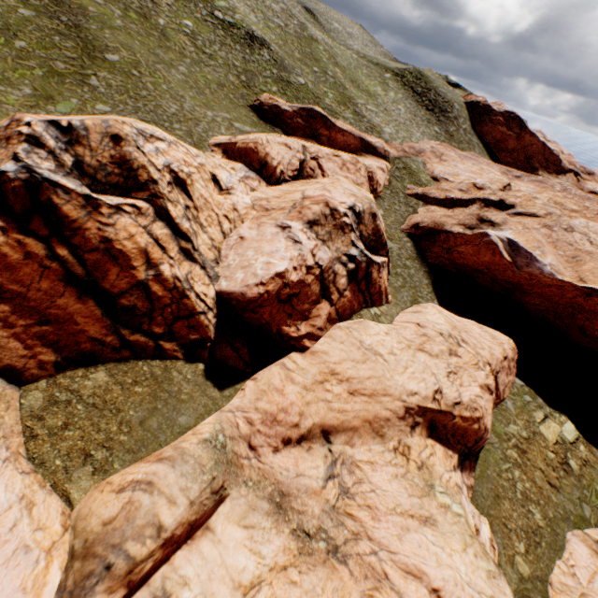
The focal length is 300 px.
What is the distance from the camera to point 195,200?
1806 cm

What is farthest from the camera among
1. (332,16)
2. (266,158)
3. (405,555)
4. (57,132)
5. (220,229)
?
(332,16)

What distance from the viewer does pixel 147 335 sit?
50.1 ft

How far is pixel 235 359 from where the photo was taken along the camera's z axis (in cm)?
1744

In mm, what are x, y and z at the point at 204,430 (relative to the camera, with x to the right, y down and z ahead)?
(-4510, 6243, 14219)

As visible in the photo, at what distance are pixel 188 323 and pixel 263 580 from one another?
11.5m

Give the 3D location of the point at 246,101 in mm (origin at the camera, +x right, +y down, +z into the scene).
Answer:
(-5992, -22431, 33938)

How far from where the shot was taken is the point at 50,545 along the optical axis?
10172 mm

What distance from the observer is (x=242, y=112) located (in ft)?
106

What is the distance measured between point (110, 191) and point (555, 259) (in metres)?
38.2

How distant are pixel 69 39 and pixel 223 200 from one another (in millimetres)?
21367

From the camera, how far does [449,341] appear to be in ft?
71.7

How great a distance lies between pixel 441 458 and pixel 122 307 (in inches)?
750

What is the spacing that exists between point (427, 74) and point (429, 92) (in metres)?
8.76

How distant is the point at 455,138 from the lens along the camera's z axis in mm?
53906

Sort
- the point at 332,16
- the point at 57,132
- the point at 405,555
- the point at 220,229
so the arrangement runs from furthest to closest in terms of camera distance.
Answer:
1. the point at 332,16
2. the point at 220,229
3. the point at 57,132
4. the point at 405,555

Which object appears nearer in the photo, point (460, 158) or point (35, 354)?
point (35, 354)

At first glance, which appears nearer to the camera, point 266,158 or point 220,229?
point 220,229

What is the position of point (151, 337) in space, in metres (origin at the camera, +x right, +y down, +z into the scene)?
(-7.58, 2.00, 15.39)

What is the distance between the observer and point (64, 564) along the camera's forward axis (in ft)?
32.8

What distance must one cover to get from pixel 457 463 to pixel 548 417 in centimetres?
1412

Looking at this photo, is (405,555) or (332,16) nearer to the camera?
(405,555)

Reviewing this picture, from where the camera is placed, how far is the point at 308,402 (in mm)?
16312
